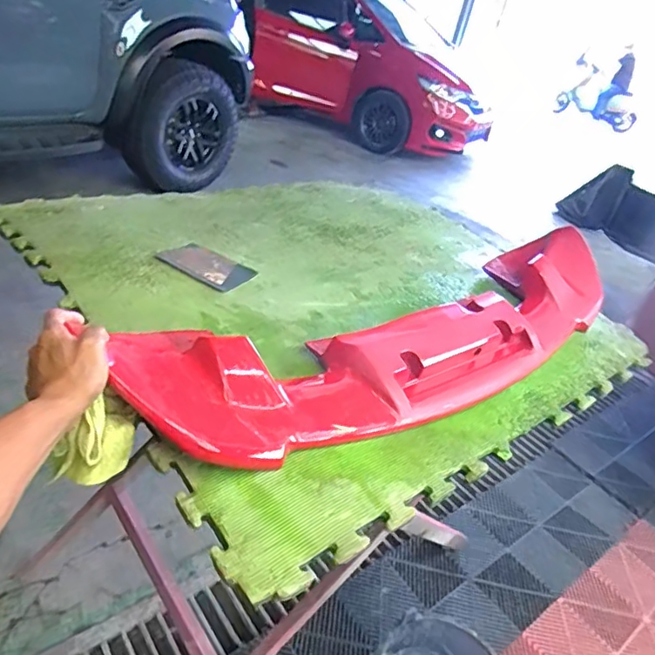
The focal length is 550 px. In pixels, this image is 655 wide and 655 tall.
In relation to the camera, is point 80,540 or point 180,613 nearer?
point 180,613

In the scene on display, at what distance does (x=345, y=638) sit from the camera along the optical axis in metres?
1.42

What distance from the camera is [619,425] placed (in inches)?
94.78

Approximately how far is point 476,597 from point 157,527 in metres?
0.93

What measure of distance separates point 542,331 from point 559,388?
127mm

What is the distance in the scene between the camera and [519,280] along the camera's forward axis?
116.1 centimetres

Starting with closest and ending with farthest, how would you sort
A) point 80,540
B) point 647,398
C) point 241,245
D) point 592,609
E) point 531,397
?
point 531,397, point 241,245, point 80,540, point 592,609, point 647,398

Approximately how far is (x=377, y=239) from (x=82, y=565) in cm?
111.7

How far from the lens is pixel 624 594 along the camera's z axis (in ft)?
5.48

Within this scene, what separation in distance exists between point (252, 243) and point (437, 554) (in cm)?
113.5

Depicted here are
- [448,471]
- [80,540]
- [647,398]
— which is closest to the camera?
[448,471]

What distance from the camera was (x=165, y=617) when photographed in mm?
1451

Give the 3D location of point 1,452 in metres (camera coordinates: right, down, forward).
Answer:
(-0.262, 0.101, 0.444)

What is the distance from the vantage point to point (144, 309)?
2.671 ft

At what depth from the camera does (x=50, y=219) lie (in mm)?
1031

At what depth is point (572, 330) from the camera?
3.519 feet

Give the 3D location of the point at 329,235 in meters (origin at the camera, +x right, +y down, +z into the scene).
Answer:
(0.005, -0.205, 1.228)

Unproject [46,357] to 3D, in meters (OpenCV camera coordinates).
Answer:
(-0.284, 0.030, 0.558)

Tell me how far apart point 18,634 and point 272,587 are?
110.5 cm

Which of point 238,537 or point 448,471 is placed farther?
point 448,471

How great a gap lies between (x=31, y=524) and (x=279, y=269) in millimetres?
1074

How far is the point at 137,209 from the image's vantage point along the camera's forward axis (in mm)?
1154

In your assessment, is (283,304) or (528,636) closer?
(283,304)
